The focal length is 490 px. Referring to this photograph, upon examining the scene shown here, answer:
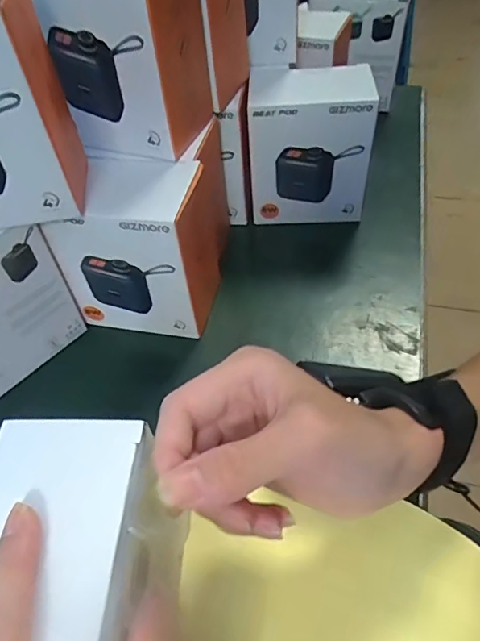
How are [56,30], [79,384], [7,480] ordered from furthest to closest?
1. [79,384]
2. [56,30]
3. [7,480]

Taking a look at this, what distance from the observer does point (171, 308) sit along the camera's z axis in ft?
1.149

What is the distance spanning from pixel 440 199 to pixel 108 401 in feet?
5.010

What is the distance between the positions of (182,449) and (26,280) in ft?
0.628

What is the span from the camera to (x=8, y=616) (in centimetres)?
15.2

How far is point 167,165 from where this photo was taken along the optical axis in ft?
1.071

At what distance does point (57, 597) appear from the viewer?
0.162m

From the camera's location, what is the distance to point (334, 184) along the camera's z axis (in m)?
0.416

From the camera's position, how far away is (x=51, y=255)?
32.7 centimetres

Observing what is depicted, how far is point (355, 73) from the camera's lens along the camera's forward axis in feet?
1.302

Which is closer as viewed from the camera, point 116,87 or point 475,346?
point 116,87

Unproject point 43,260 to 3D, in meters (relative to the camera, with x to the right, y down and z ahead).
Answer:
(-0.131, -0.040, 0.324)

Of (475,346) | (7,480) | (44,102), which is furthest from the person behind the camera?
(475,346)

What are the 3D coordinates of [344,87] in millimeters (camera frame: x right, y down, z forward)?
(86, -192, 405)

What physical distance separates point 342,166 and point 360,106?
1.98 inches

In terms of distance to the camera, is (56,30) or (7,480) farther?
(56,30)

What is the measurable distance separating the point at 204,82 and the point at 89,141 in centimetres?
8.8

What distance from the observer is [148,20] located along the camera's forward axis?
26.1 centimetres

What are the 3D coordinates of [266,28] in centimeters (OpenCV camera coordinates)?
(2.1, -23.0, 38.8)

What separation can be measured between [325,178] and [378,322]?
132 millimetres

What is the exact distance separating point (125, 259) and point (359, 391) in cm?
17.0

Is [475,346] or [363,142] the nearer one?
[363,142]

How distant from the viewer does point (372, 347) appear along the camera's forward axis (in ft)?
1.168
